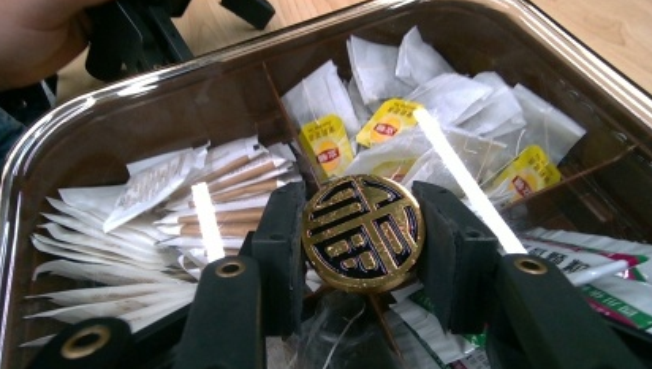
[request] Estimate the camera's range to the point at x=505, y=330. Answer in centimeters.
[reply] around 6.7cm
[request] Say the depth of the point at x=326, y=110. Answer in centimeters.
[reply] around 18.4cm
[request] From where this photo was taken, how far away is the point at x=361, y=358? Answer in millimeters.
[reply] around 108mm
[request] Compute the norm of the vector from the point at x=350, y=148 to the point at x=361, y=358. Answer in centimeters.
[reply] around 9.9cm
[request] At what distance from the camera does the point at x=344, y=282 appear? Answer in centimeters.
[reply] around 8.4cm
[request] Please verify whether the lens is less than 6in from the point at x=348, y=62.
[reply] nope
